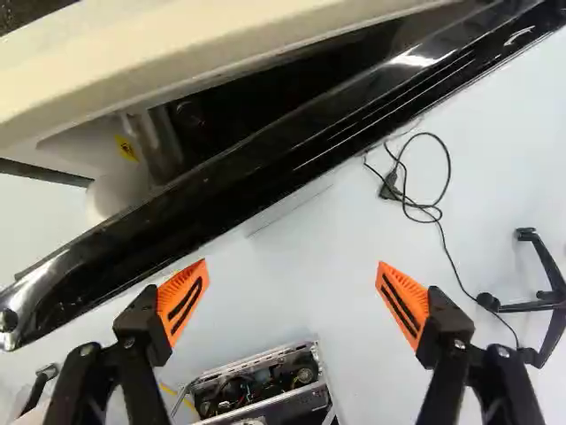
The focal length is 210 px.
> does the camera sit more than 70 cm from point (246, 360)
Yep.
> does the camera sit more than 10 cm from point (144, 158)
Yep.
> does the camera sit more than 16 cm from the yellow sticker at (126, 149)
Yep.
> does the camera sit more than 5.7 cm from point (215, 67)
Yep.
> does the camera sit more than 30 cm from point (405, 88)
Nope.
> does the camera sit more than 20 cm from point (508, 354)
Nope.
